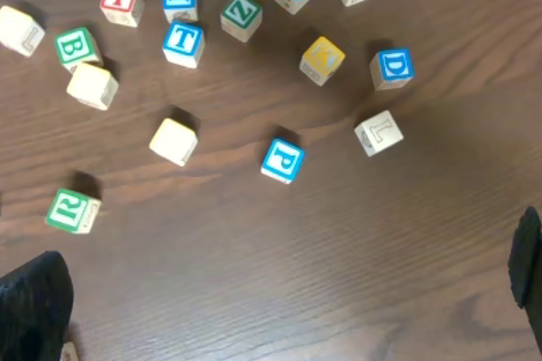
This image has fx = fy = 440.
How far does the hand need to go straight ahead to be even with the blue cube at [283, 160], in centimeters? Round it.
about 27 centimeters
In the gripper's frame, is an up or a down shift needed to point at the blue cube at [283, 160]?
down
